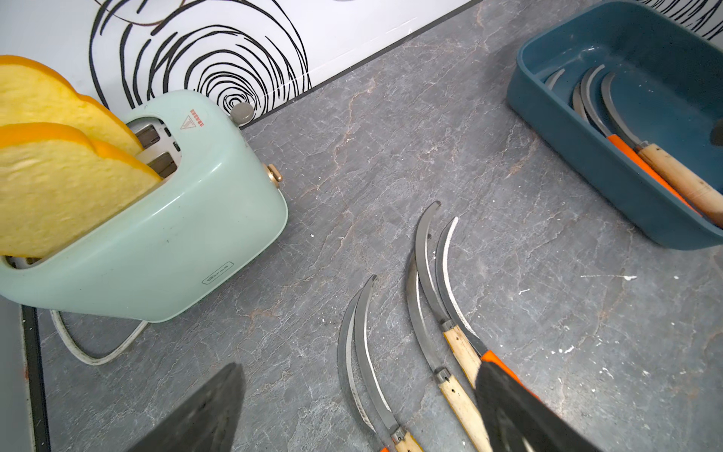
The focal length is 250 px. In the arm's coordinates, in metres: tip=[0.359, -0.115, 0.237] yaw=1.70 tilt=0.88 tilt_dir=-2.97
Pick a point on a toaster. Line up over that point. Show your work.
Toaster: at (157, 218)
Spot straight below the gripper: (367, 354)
Gap right in the image ≈ -0.175 m
Gap up in the image ≈ 0.100 m
Image right, in the arm's axes = (cos(yaw), sin(yaw)) = (cos(1.70), sin(1.70)) = (-0.129, 0.992)
Image up, in the arm's axes = (-sin(yaw), cos(yaw)) = (-0.992, -0.129)
Move = gap right · image right + gap up · image up = -0.175 · (-0.129, 0.992) + 0.100 · (-0.992, -0.129) = (-0.077, -0.186) m
New position = tip + move = (0.359, -0.115) + (-0.077, -0.186) = (0.282, -0.301) m
Distance to move = √((-0.077)² + (-0.186)²) = 0.201 m
Lined up before the move (within 0.02 m)? 0.201 ≥ 0.02, so no
